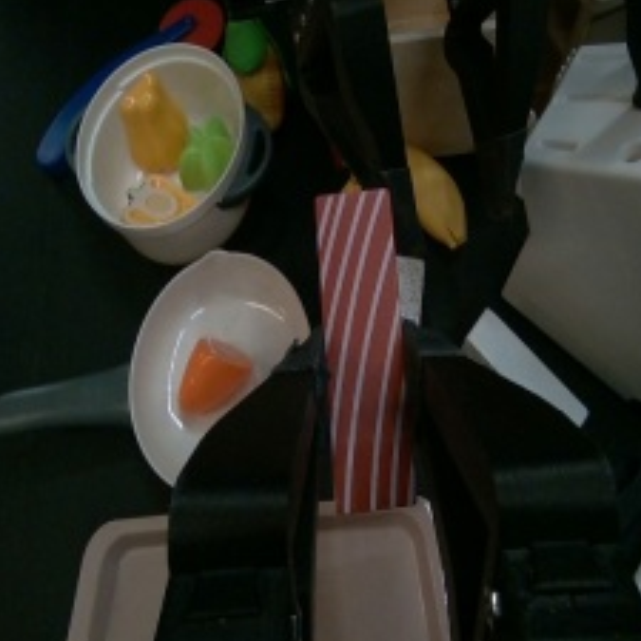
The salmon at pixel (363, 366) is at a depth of 12.6 cm.
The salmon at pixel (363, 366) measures 2.2 cm across.
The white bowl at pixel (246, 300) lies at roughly 29.9 cm from the camera.
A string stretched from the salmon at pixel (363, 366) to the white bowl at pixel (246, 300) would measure 18.8 cm.
